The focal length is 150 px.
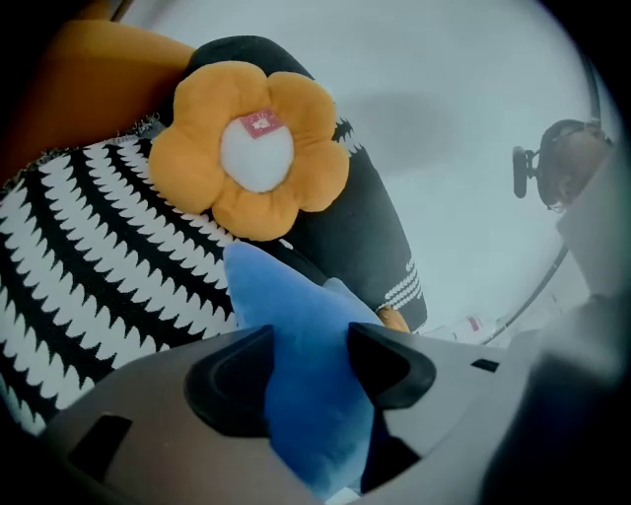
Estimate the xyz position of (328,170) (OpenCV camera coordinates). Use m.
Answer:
(0.025, -0.132, 0.220)

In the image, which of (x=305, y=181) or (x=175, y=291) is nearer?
(x=175, y=291)

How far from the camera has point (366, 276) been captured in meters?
0.457

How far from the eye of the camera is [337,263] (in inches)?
16.24

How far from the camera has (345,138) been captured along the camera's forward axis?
10.28 inches

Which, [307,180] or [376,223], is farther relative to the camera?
[376,223]

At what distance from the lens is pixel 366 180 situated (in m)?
0.312

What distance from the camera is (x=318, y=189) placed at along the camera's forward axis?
22.9 cm

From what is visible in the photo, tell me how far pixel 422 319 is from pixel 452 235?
23.94 inches

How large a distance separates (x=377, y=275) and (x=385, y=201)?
0.237 meters

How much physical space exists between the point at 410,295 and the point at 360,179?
0.557 m

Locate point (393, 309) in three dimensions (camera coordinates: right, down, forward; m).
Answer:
(0.364, 0.256, 0.601)

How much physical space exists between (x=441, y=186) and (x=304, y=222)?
0.436 meters

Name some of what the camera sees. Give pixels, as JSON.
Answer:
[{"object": "blue plush", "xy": [307, 395]}]

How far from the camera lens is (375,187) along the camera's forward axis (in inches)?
12.91

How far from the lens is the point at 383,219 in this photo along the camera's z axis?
1.220 ft

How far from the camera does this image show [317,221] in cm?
33.7

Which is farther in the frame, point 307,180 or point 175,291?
point 307,180
